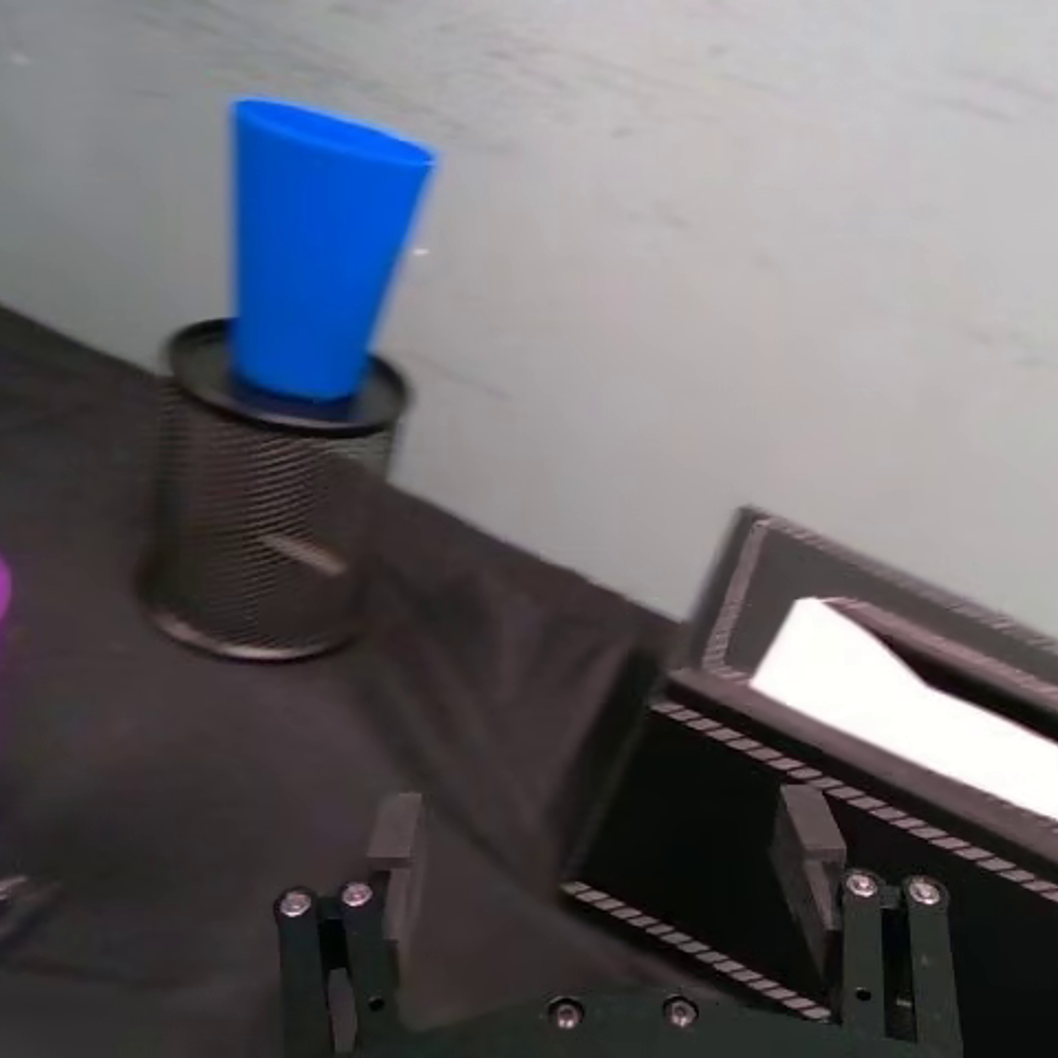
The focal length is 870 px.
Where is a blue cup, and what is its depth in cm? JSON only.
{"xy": [331, 186], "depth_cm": 24.8}
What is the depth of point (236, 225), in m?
0.271
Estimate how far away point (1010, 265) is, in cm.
59.0
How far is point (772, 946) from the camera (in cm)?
24.0
